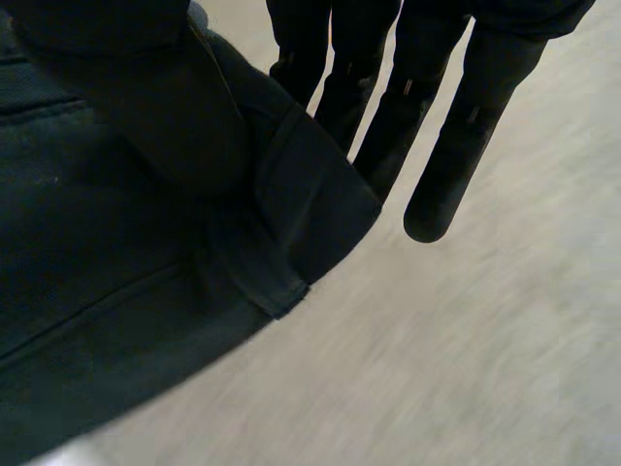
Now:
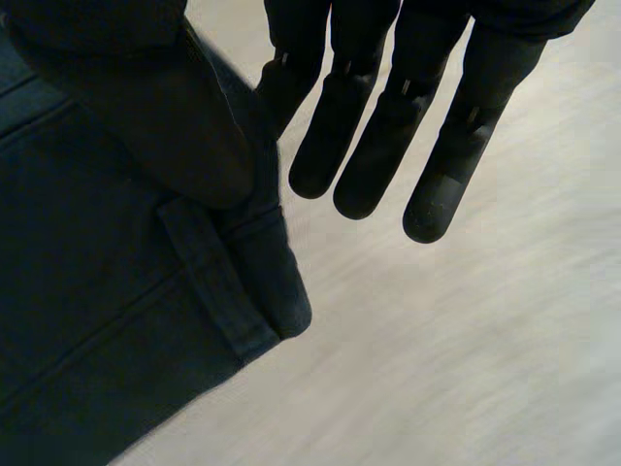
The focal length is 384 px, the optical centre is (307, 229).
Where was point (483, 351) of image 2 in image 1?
[552, 285]
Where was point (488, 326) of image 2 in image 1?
[552, 259]
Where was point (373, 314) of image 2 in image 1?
[431, 269]
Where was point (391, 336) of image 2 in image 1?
[455, 287]
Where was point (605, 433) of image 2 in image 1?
out of view
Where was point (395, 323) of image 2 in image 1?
[456, 274]
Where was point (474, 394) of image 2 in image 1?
[553, 329]
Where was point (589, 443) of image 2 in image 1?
out of view
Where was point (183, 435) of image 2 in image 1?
[273, 420]
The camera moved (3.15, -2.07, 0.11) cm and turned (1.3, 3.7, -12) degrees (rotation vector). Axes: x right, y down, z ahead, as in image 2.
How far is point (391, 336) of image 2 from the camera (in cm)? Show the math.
Match in image 1: (455, 287)
Lens distortion: small
Without the rotation = (455, 287) rotated by (-1.3, -3.7, 12) degrees = (412, 321)
Parallax in x = 412 - 391 = 21 px
Pixels from centre = 412 - 307 = 105 px
Depth = (focal length * move right - pixels from centre * move ahead) / parallax = (384 * 3.15 - 105 * 0.11) / 21 = (1209.6 - 11.55) / 21 = 1198.05 / 21 = 57.0 cm
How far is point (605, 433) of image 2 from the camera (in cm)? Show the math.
Match in image 1: out of view, so can't triangulate
Depth ~ 55.0 cm
